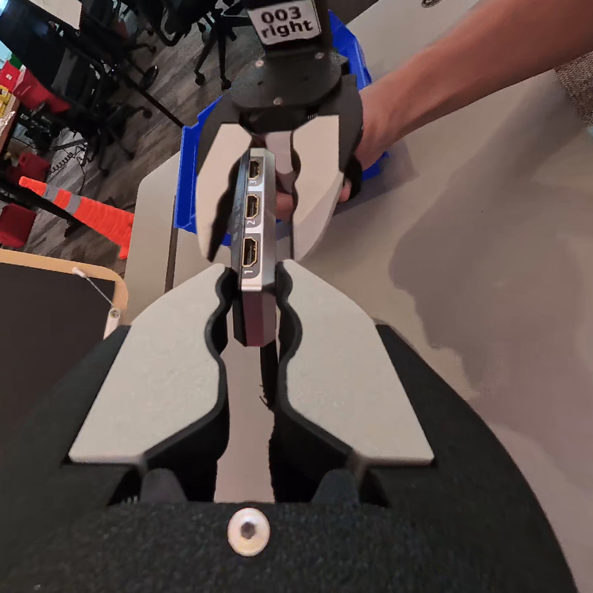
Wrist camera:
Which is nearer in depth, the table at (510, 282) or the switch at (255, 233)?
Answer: Going with the switch.
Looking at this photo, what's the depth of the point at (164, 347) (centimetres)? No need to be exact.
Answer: That's 8 cm.
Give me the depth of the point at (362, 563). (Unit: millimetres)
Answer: Depth: 48 mm.
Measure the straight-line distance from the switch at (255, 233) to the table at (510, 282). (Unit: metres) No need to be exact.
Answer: ~0.29 m
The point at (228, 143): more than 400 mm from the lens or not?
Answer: no
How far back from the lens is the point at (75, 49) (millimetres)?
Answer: The point at (75, 49) sits about 2294 mm away.
